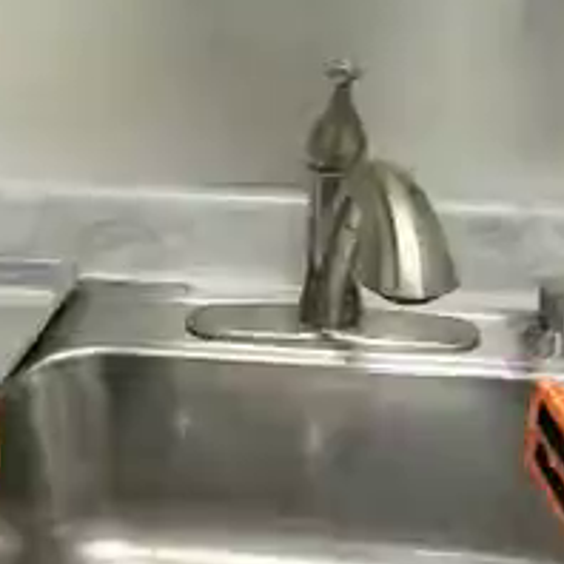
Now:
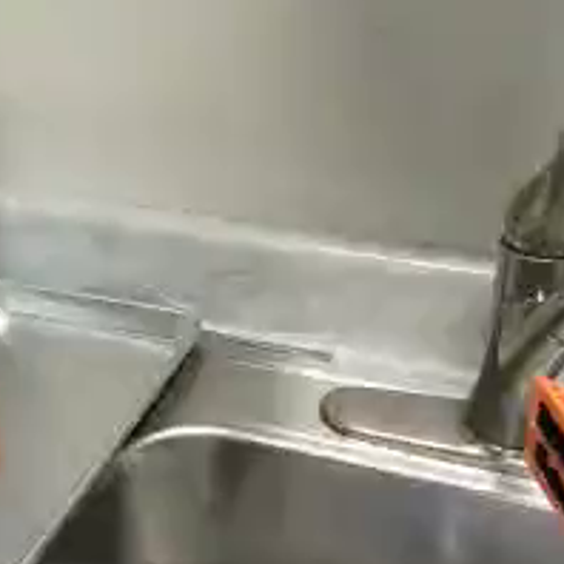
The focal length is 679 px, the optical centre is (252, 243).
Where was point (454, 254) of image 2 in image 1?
[282, 190]
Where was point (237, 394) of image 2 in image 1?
[116, 320]
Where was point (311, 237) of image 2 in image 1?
[166, 187]
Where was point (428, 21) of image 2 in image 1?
[241, 1]
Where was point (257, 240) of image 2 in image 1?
[121, 194]
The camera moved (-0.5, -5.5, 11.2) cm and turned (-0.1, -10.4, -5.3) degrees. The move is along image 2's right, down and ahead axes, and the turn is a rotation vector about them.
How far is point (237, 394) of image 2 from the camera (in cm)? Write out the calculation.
In image 1: (116, 320)
Lens distortion: small
Without the rotation = (116, 320) rotated by (0.1, 10.4, 5.3) degrees = (235, 310)
Shift in y = 310 - 394 = -84 px
Pixels from centre = 310 - 243 = 67 px
Depth = (focal length * move down - pixels from centre * move ahead) / shift = (679 * (-5.5) - 67 * 11.2) / (-84) = (-3734.5 - 750.4) / (-84) = -4484.9 / (-84) = 53.4 cm
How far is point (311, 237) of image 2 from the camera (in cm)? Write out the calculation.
In image 1: (166, 187)
Lens distortion: small
Without the rotation = (166, 187) rotated by (0.1, 10.4, 5.3) degrees = (295, 184)
Shift in y = 184 - 237 = -53 px
Pixels from centre = 184 - 243 = -59 px
Depth = (focal length * move down - pixels from centre * move ahead) / shift = (679 * (-5.5) - (-59) * 11.2) / (-53) = (-3734.5 - (-660.8)) / (-53) = -3073.7 / (-53) = 58.0 cm
